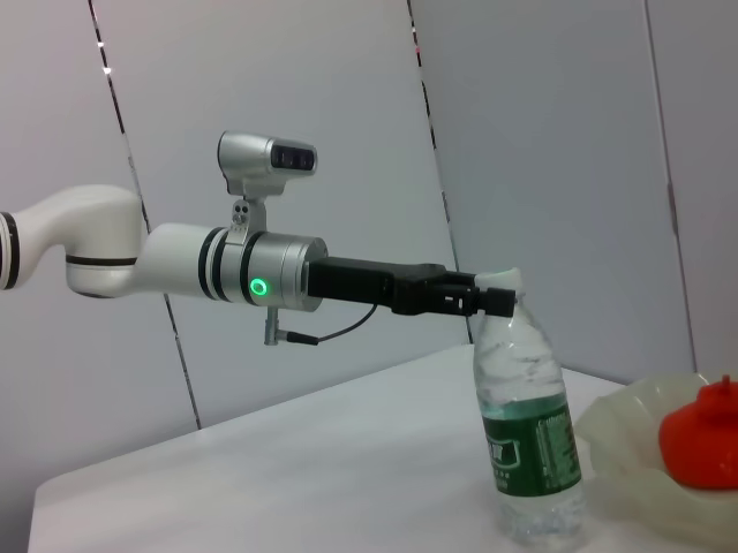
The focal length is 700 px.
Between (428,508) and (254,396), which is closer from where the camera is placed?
(428,508)

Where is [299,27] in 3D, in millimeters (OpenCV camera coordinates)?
(-102, -329, 920)

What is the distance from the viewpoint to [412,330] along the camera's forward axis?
3.322 feet

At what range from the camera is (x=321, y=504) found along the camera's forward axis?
0.623 metres

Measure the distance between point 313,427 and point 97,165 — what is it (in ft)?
1.338

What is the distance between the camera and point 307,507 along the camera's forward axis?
2.043 ft

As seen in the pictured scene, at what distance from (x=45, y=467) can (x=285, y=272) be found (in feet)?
1.730

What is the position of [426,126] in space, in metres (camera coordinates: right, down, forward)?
(0.070, -0.216, 0.993)

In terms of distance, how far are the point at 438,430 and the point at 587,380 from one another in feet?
0.610

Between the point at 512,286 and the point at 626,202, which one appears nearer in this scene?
the point at 512,286

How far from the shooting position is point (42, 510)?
74.1 cm

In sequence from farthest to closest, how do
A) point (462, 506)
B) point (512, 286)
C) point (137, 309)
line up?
point (137, 309), point (462, 506), point (512, 286)

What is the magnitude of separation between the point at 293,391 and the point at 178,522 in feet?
1.077

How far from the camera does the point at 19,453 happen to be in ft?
2.759

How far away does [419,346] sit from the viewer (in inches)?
40.08

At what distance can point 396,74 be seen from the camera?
97.3cm

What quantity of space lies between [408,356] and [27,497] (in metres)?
0.517

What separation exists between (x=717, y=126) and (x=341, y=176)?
0.501 metres

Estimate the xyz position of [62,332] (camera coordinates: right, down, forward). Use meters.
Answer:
(-0.379, 0.066, 0.851)

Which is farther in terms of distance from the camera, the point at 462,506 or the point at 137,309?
the point at 137,309

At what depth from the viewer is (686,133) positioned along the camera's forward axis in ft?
1.987

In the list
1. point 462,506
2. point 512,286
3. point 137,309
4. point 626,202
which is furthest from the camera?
point 137,309

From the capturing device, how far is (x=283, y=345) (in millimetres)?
950
